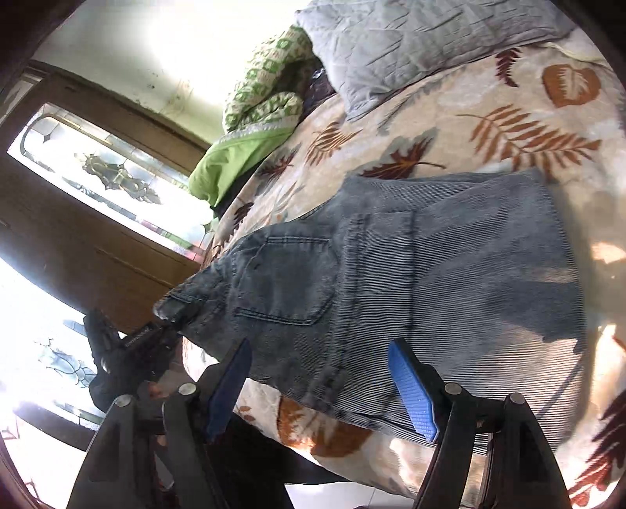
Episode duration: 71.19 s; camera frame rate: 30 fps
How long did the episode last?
The episode lasted 71.19 seconds.

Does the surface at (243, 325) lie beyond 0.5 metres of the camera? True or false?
false

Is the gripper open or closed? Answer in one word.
Open

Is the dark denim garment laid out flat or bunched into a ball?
Laid out mostly flat

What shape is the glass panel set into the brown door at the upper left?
Long and rectangular

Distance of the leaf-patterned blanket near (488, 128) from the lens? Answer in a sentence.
It's about 0.174 metres away.

